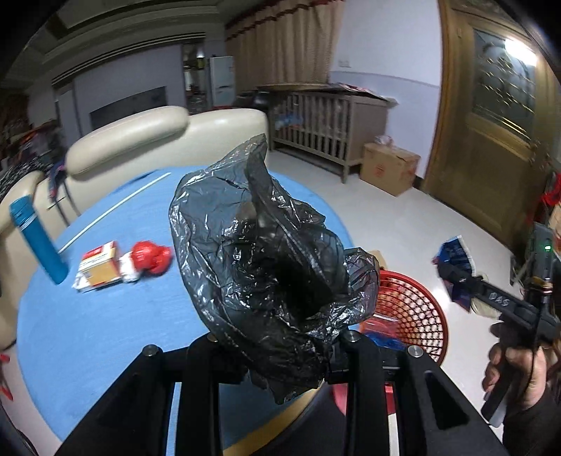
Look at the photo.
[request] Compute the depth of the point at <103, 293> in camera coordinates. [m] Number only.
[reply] 0.290
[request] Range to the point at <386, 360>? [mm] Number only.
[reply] 68
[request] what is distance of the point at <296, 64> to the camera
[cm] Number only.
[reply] 229.4
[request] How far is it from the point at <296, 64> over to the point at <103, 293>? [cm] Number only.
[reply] 332.4
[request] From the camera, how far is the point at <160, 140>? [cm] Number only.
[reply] 65.4
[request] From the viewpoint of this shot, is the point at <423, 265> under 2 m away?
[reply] yes
